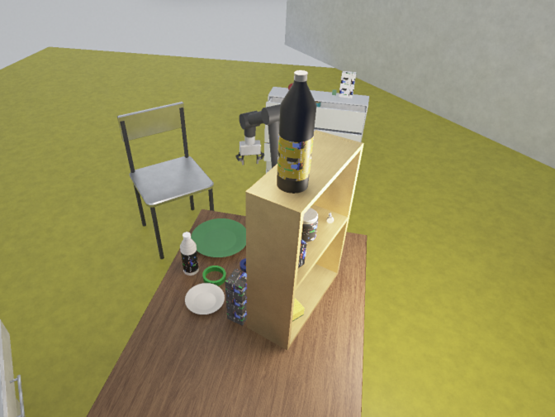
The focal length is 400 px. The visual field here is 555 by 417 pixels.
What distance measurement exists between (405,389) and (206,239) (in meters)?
1.197

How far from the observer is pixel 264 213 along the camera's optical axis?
3.580 feet

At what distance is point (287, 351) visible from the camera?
1396 millimetres

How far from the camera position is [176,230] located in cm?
280.2

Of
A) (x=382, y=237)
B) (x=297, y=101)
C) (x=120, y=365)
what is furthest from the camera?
(x=382, y=237)

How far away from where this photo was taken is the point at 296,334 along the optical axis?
1.441 metres

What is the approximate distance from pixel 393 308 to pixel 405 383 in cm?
45.5

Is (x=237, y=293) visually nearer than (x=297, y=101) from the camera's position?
No

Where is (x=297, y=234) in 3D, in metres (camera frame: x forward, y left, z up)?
(1.069, -0.052, -0.069)

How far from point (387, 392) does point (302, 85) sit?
5.320 feet

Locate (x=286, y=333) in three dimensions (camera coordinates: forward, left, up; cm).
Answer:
(134.7, -2.7, -41.9)

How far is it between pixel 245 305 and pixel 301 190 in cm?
55.0

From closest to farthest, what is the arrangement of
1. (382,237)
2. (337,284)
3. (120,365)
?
(120,365), (337,284), (382,237)

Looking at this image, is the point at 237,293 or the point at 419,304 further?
the point at 419,304

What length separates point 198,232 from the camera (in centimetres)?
183.3

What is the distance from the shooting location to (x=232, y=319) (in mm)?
1472

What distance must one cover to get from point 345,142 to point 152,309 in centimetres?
93.7

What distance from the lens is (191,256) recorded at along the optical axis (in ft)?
5.190

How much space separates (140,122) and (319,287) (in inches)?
60.12

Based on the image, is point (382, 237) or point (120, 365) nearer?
point (120, 365)

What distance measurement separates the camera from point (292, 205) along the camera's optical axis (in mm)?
1044

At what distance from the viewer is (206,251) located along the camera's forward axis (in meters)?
1.739

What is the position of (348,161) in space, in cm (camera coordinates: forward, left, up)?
(123.8, -21.2, 14.2)
